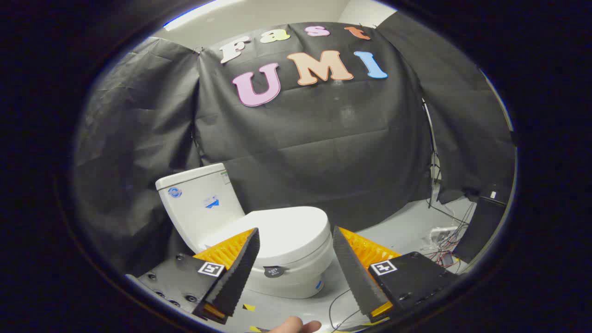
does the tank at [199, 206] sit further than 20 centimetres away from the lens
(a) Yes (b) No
(a) Yes
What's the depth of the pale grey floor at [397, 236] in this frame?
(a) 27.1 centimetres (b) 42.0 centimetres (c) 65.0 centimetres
(c) 65.0 centimetres
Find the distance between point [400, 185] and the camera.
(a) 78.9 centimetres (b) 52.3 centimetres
(a) 78.9 centimetres
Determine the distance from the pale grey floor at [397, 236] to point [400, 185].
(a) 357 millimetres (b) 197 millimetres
(a) 357 millimetres
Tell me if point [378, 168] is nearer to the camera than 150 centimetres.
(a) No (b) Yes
(b) Yes
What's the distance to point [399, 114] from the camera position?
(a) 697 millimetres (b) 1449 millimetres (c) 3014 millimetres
(a) 697 millimetres
